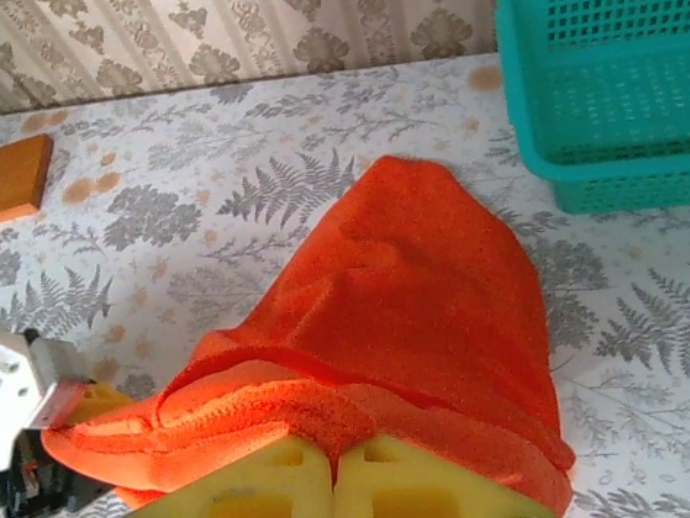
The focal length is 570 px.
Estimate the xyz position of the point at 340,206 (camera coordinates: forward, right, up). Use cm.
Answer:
(55.2, -0.5, 5.1)

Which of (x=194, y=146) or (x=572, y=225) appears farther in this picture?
(x=194, y=146)

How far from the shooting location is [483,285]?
0.458 metres

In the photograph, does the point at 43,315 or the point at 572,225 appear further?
the point at 43,315

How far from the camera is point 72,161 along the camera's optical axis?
0.715m

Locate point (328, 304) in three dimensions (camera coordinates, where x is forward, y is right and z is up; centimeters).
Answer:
(44.0, -1.3, -3.5)

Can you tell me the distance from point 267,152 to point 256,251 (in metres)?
0.131

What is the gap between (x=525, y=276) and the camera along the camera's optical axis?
0.475 metres

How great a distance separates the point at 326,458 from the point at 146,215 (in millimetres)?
603

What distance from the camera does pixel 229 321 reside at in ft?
1.775

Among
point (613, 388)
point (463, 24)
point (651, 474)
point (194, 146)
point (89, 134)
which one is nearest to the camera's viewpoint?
point (651, 474)

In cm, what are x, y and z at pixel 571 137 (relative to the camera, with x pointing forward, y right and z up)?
(54.8, 21.7, 11.6)

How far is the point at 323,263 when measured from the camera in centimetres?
50.5

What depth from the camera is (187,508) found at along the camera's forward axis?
0.219 ft

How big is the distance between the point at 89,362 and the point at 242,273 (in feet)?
0.572

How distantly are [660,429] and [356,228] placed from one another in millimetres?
283

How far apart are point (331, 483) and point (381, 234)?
44.5 cm

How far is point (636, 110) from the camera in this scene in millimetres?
546

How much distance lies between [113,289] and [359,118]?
1.065ft

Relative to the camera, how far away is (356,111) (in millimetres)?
640

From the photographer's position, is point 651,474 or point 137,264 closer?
point 651,474

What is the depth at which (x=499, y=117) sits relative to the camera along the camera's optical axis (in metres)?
0.588

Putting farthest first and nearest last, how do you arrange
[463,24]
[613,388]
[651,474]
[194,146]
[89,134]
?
[89,134] → [194,146] → [463,24] → [613,388] → [651,474]
